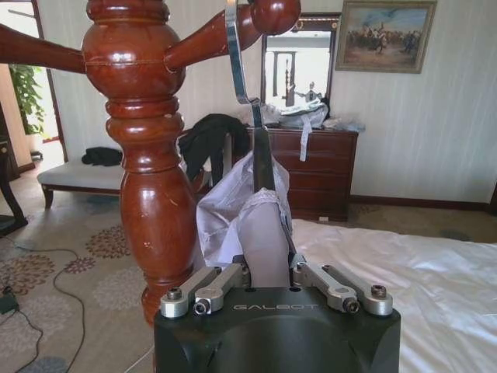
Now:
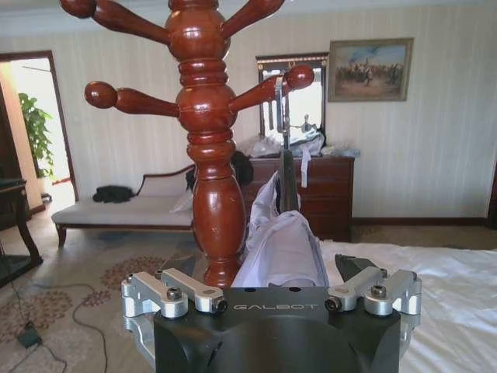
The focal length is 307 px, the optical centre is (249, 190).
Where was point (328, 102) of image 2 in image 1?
[335, 70]
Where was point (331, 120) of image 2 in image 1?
[338, 90]
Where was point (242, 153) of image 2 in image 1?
[239, 121]
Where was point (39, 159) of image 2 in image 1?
[28, 114]
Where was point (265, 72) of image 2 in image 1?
hidden
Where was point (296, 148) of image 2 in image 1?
[297, 119]
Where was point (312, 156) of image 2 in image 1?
[313, 128]
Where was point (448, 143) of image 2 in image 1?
[459, 122]
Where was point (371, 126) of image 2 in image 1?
[379, 99]
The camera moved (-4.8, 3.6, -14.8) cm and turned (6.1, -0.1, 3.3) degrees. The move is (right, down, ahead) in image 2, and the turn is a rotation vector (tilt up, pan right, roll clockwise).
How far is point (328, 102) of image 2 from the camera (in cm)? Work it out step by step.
Match in image 1: (335, 70)
Lens distortion: small
Without the rotation = (335, 70) rotated by (-6.1, 0.1, -3.3) degrees = (327, 102)
Parallax in x = 327 - 328 = -1 px, too small to triangulate
Estimated depth ≈ 333.0 cm
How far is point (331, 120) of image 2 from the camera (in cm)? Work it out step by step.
Match in image 1: (338, 90)
Lens distortion: small
Without the rotation = (338, 90) rotated by (-6.1, 0.1, -3.3) degrees = (331, 120)
Parallax in x = 331 - 331 = 0 px, too small to triangulate
Estimated depth ≈ 338.1 cm
